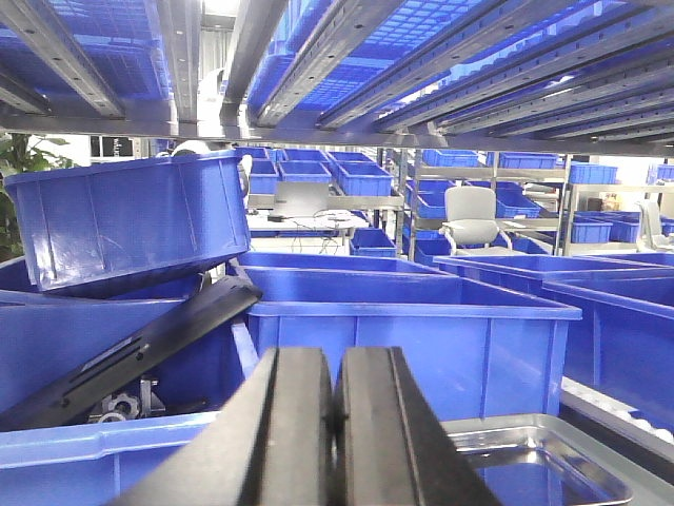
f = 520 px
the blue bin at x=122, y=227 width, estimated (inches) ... 8
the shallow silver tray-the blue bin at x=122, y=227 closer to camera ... shallow silver tray
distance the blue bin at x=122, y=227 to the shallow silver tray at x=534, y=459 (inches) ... 26
